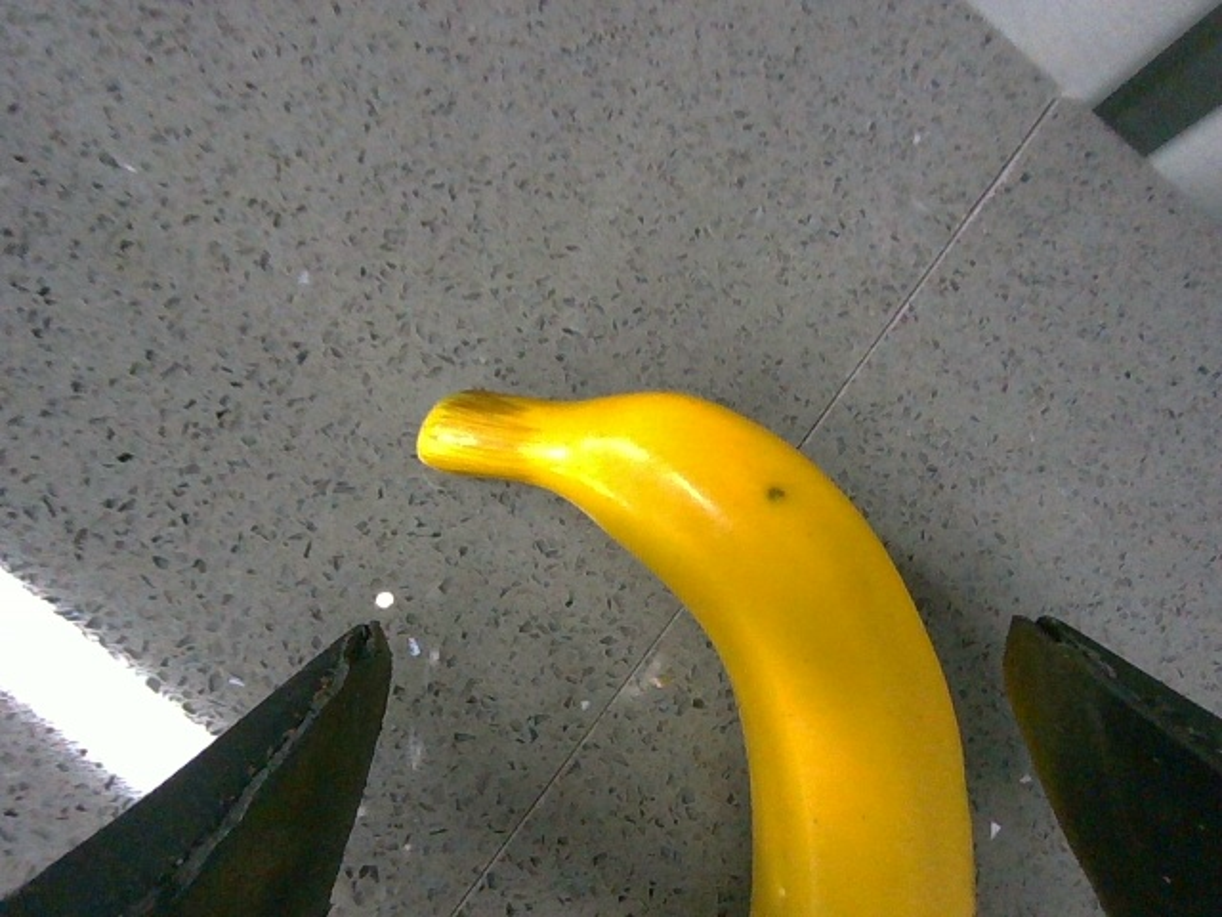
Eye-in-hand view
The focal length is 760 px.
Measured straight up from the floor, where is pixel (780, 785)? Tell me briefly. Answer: Its height is 1.1 inches.
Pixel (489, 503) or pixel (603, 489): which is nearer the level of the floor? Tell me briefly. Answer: It's pixel (489, 503).
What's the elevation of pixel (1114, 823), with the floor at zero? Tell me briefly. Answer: It's 3.5 inches up.
